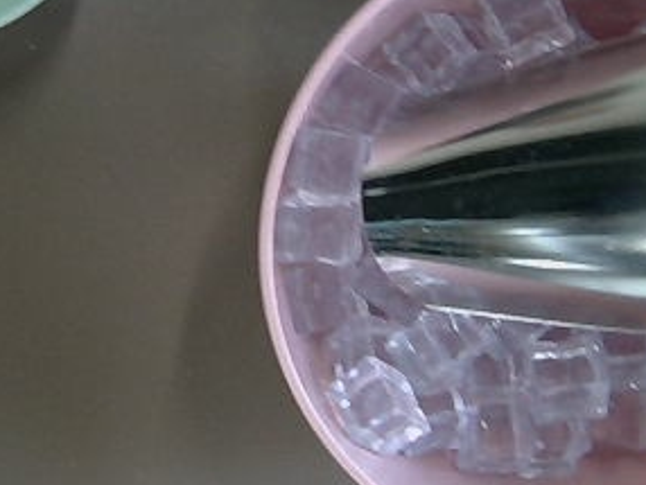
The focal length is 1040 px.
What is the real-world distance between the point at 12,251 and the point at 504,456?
0.643 feet

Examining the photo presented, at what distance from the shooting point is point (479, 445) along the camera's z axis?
377 millimetres

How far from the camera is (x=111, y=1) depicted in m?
0.40

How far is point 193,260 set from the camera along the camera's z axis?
15.96 inches

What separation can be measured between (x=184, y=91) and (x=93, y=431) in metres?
0.14

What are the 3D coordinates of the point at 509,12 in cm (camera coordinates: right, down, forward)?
(6.1, -7.7, 35.7)

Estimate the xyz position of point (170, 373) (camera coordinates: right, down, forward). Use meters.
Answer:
(-0.059, 0.051, 0.404)

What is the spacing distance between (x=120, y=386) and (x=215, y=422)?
40 millimetres

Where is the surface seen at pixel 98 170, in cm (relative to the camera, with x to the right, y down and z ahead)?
(-8.7, -2.8, 39.9)

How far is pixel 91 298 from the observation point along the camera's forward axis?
1.307ft

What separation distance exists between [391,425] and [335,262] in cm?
5.8

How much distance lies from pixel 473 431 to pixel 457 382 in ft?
0.06

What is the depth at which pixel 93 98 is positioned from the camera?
1.304 feet

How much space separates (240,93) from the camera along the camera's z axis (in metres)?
0.41

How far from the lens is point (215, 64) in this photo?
1.331 ft

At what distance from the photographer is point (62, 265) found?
1.301 feet

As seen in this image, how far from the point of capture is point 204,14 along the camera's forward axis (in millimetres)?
405
